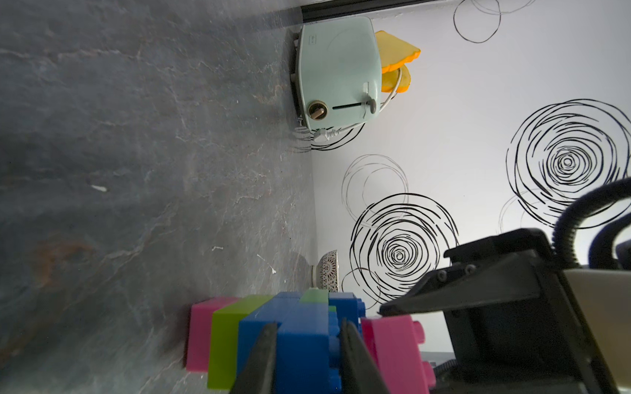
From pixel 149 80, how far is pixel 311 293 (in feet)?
0.445

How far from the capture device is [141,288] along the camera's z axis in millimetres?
108

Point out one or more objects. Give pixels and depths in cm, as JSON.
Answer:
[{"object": "lime brick", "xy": [224, 345], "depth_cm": 11.8}, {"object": "pink end brick", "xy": [200, 337], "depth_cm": 13.4}]

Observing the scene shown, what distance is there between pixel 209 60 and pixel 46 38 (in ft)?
0.353

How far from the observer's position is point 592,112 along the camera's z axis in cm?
64.9

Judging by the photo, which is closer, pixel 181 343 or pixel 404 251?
pixel 181 343

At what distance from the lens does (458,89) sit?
0.680 metres

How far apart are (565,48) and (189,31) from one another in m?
0.900

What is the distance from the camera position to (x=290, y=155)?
42.8 centimetres

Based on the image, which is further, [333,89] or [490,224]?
[490,224]

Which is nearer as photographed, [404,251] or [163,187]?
[163,187]

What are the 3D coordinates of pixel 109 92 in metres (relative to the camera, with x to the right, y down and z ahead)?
(-0.084, -0.040, 0.097)

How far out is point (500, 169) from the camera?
27.05 inches

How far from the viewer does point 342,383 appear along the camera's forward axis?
3.22 inches

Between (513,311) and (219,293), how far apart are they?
0.598ft

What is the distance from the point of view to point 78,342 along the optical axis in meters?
0.082

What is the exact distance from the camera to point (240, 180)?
217mm

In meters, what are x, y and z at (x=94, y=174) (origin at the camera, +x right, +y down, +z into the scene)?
(-0.083, -0.008, 0.089)
